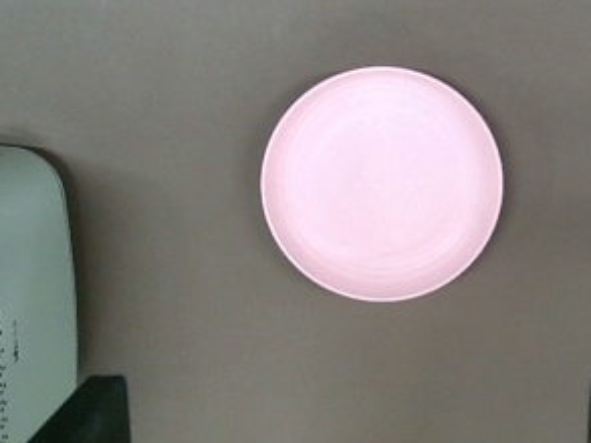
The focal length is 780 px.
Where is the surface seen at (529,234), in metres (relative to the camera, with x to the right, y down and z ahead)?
(0.202, 0.012, 0.660)

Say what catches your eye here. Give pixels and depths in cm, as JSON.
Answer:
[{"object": "pink plate", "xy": [382, 184], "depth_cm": 66.0}]

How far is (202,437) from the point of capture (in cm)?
75.0

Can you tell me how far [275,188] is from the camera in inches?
26.07

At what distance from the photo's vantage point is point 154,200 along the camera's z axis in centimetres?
69.8

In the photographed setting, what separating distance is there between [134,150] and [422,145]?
24.5 cm

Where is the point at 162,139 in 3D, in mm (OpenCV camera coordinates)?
(-111, -71, 683)

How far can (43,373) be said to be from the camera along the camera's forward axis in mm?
661

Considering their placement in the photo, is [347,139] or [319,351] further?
[319,351]

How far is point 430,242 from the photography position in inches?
26.08

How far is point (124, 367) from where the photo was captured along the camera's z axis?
742mm

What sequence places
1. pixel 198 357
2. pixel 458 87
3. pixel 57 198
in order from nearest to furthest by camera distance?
1. pixel 458 87
2. pixel 57 198
3. pixel 198 357

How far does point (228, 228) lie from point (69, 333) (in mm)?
159

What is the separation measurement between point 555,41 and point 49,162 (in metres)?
0.441

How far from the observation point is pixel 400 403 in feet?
2.349

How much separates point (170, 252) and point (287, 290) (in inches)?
4.20

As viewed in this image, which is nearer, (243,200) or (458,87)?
(458,87)

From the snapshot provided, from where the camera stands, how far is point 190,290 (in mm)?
715
